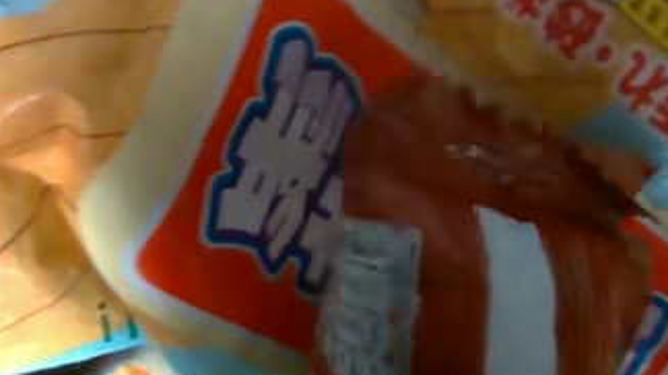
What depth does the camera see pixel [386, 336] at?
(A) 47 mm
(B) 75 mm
B
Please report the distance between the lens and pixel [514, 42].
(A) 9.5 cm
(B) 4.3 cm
A
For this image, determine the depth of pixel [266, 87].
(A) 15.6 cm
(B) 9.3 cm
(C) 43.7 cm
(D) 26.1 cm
B
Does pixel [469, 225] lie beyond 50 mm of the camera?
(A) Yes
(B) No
A
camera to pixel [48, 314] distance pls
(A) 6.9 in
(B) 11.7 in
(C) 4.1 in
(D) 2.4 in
C
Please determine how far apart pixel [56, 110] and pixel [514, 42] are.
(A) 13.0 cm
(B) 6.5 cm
B
